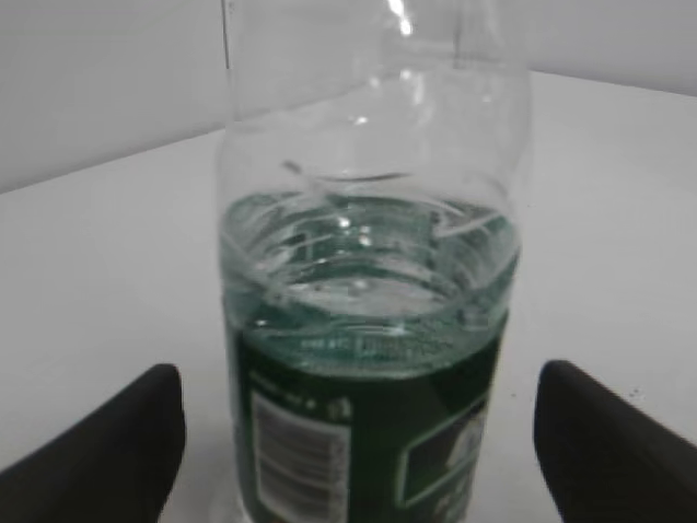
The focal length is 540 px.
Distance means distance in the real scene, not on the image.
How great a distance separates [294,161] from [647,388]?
24.0 centimetres

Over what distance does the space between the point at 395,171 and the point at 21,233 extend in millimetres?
218

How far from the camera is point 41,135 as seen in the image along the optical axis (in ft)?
1.050

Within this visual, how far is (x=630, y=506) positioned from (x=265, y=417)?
0.062 metres

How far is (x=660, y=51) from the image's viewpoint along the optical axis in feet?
1.873

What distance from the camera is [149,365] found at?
196 mm

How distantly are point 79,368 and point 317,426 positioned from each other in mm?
133

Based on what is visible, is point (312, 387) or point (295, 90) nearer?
point (312, 387)

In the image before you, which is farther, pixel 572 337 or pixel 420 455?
pixel 572 337

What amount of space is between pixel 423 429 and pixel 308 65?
0.443 m

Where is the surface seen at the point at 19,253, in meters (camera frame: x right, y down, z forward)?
(-0.155, -0.004, 0.256)

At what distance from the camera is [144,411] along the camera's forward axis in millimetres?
100

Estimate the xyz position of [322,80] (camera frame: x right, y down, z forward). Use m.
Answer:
(-0.024, -0.168, 0.495)

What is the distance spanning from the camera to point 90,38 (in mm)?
331

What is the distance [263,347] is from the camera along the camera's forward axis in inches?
3.79

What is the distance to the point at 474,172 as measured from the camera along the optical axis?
367 mm

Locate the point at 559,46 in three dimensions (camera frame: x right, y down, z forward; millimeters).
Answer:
(248, -253, 630)

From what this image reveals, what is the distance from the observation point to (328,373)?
91mm

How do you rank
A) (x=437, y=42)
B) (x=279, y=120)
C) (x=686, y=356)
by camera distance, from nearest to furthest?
1. (x=686, y=356)
2. (x=279, y=120)
3. (x=437, y=42)

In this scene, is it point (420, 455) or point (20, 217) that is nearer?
point (420, 455)

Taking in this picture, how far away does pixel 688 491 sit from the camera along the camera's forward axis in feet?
0.237

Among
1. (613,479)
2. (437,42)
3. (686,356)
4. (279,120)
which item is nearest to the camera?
(613,479)
